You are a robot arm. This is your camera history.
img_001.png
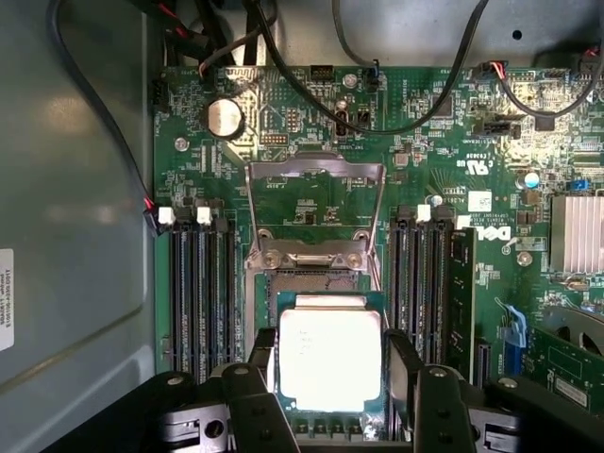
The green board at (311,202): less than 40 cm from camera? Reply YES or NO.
YES
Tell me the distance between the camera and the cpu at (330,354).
roughly 14.1 cm
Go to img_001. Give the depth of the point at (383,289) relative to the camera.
roughly 21.0 cm
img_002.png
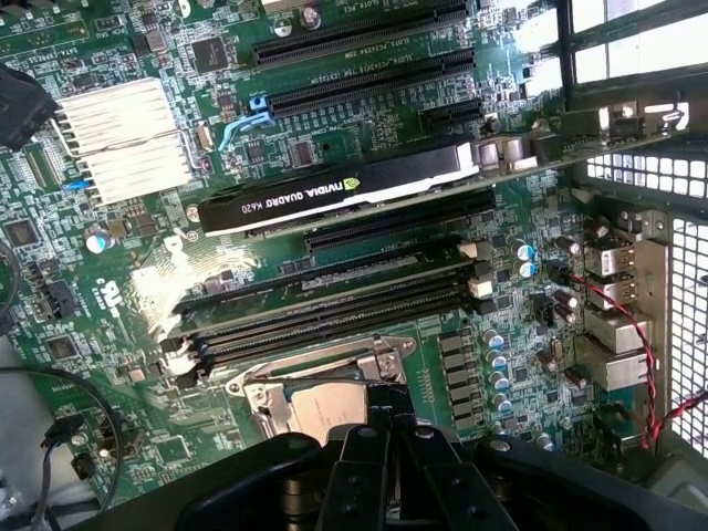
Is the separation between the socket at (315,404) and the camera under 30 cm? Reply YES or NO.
YES
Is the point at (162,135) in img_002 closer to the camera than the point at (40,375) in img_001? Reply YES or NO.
NO
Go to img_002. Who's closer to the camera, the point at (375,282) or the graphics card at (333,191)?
the graphics card at (333,191)
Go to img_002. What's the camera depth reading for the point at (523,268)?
roughly 21.4 cm
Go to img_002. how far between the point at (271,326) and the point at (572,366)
roughly 16.9 cm
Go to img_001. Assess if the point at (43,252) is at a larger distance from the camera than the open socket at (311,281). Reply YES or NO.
NO
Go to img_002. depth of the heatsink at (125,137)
roughly 17.9 cm
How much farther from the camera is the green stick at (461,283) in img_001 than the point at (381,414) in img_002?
6.0 cm
